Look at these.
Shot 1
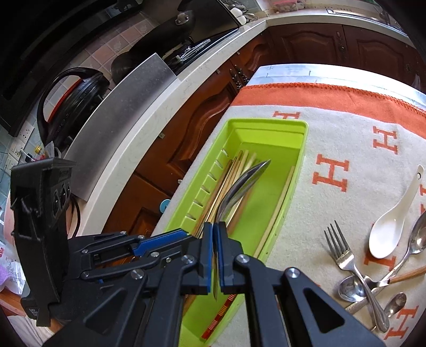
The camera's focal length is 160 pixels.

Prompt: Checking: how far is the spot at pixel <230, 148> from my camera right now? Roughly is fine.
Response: roughly 24 cm

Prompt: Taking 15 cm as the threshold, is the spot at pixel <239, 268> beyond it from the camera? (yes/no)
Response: no

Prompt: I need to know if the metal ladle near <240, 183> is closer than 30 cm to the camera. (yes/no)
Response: yes

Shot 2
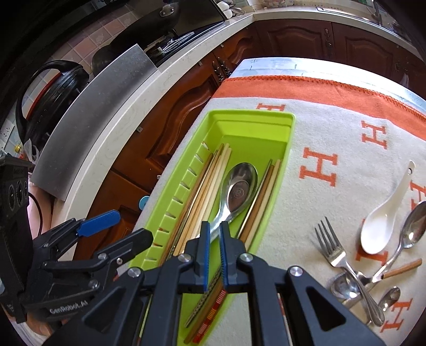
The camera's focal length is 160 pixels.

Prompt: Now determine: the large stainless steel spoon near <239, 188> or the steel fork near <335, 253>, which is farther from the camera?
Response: the large stainless steel spoon

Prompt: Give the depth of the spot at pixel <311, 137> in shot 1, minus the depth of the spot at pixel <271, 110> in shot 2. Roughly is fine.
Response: 3 cm

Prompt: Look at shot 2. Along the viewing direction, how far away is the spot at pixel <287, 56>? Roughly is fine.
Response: roughly 54 cm

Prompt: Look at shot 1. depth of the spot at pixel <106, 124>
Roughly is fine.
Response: roughly 25 cm

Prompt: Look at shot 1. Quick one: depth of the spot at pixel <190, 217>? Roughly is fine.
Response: roughly 21 cm

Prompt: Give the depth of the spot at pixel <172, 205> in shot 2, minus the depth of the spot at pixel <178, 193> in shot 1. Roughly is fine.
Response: -8 cm

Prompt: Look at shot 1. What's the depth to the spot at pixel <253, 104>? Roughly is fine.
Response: roughly 29 cm

